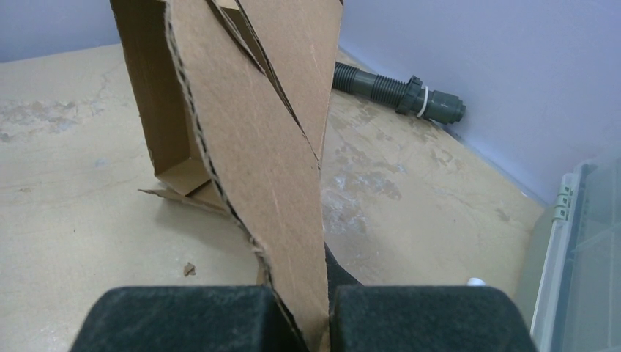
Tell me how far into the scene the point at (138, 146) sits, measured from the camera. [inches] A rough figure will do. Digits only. 19
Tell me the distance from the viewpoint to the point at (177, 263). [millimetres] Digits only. 360
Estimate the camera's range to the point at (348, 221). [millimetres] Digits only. 421
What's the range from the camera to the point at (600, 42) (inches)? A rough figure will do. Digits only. 15
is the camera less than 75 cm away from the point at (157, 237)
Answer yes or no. Yes.
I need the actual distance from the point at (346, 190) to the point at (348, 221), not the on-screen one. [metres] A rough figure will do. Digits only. 0.05
